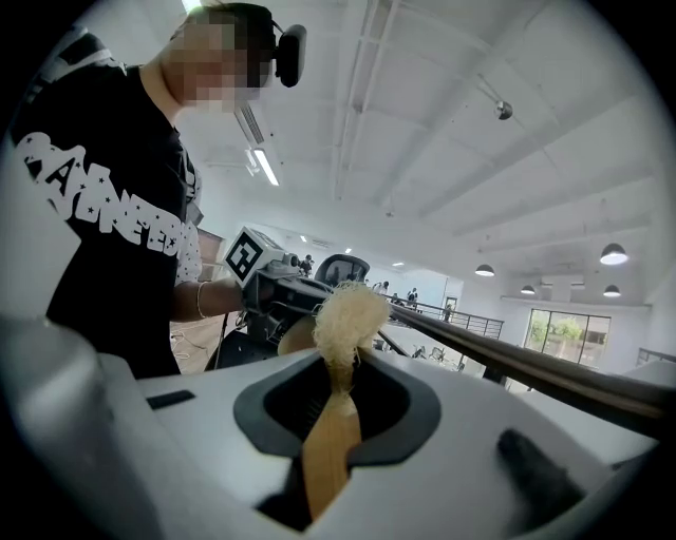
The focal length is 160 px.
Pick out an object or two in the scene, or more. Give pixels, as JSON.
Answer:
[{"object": "flat wooden handle", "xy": [327, 452]}, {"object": "brush", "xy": [336, 379]}]

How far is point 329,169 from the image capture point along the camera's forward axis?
11.229 ft

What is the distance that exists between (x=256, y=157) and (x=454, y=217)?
523.4 centimetres

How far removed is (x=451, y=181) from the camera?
291.5 centimetres

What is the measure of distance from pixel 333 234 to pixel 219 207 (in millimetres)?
3463

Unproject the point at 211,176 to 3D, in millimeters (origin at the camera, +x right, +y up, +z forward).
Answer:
(-3291, 2374, 3033)

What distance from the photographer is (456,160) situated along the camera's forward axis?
2.320 m

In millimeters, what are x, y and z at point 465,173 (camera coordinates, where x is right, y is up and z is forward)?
(2585, 2024, 2533)

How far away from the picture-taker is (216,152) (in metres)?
2.625

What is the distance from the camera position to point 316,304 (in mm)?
196

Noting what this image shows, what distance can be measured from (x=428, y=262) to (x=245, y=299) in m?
5.383

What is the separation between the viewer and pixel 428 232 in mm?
4611

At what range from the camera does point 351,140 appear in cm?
237.4

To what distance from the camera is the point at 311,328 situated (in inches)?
7.72

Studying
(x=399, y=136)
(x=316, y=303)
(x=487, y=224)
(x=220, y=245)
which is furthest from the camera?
(x=220, y=245)

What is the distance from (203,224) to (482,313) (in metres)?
9.824

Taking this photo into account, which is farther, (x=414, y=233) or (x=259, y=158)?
(x=414, y=233)

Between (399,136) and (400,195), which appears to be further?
(400,195)
